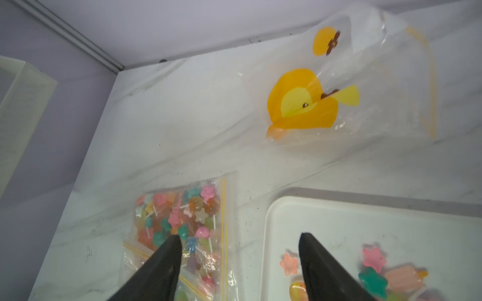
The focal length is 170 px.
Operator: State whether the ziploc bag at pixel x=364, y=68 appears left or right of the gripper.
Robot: right
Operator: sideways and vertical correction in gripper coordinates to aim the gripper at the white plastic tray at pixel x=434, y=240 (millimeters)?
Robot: right by 196 millimeters; down by 66 millimeters
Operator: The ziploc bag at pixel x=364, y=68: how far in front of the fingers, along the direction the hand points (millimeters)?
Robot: 208 millimeters
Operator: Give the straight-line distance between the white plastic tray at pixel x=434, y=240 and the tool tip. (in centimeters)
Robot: 21.3 centimeters
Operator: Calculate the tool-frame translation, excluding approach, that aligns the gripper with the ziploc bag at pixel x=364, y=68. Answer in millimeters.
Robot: right by 184 millimeters; up by 74 millimeters
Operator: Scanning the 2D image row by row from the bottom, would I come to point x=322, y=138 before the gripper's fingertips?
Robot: no
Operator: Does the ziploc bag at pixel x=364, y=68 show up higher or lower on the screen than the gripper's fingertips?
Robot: higher
